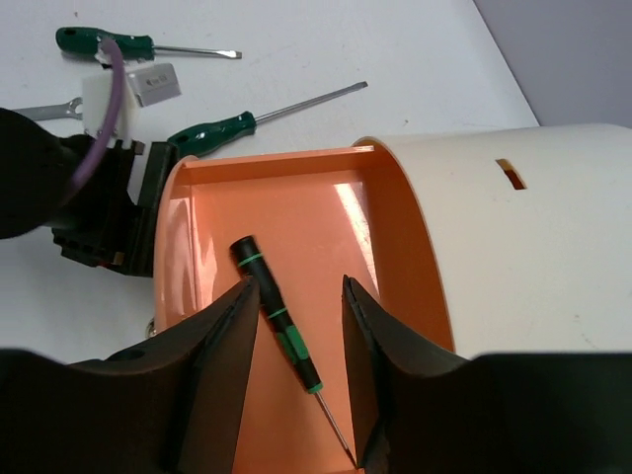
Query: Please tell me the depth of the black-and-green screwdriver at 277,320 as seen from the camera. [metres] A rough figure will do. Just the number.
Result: 0.22
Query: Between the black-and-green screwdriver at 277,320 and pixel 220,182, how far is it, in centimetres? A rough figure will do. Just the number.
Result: 9
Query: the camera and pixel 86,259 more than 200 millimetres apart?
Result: yes
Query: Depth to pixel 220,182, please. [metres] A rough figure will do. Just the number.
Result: 0.24
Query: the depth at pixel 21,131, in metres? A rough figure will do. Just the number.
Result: 0.17
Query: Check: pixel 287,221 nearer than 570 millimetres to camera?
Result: yes
